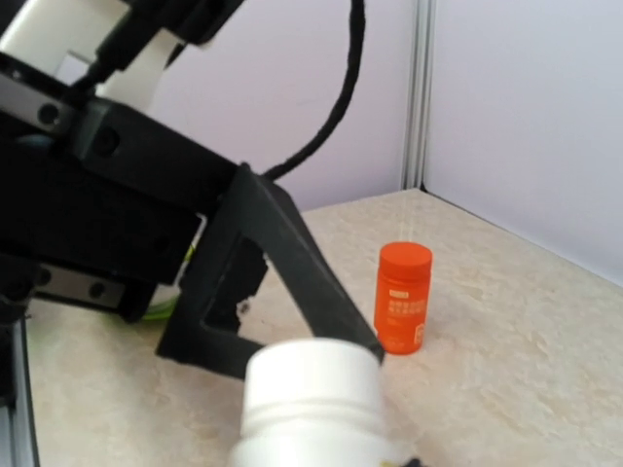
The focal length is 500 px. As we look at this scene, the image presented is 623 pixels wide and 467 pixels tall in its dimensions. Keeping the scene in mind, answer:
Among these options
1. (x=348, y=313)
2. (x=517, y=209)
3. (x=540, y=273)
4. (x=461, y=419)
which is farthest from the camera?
(x=517, y=209)

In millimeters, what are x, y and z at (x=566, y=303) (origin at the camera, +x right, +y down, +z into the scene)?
(329, 88, 584)

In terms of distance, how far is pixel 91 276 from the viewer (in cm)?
15.0

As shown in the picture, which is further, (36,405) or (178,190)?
(36,405)

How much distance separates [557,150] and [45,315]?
751mm

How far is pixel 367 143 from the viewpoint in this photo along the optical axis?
36.90 inches

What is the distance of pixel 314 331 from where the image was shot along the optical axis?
0.404ft

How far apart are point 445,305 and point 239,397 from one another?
276 millimetres

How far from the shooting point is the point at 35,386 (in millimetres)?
440

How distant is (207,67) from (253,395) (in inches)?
27.61

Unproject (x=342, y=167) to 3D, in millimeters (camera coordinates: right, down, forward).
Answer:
(67, -124, 926)

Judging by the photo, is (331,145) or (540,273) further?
(331,145)

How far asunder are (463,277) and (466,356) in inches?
6.67

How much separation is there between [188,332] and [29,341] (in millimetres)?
455

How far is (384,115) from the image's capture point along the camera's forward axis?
36.71 inches

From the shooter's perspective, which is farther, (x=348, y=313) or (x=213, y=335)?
(x=213, y=335)

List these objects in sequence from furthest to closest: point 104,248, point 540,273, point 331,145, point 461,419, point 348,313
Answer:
1. point 331,145
2. point 540,273
3. point 461,419
4. point 104,248
5. point 348,313

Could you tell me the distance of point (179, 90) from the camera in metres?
0.710

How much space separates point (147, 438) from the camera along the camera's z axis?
0.393 m

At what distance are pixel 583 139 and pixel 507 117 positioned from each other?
0.147 meters

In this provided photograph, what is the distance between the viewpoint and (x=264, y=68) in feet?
2.520

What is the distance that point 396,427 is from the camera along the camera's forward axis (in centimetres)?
40.9

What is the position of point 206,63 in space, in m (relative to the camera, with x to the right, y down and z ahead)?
(-0.150, -0.255, 0.716)
